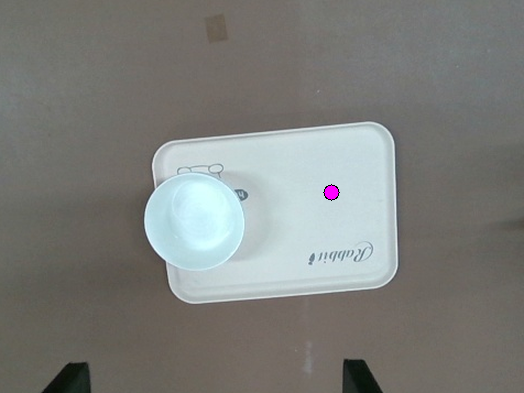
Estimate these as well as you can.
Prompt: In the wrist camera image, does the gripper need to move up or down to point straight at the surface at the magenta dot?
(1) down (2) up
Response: (2)

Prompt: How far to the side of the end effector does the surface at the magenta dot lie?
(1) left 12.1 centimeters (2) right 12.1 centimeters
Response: (2)

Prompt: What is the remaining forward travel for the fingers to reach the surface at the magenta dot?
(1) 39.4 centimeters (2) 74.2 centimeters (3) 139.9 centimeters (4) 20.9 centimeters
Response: (1)

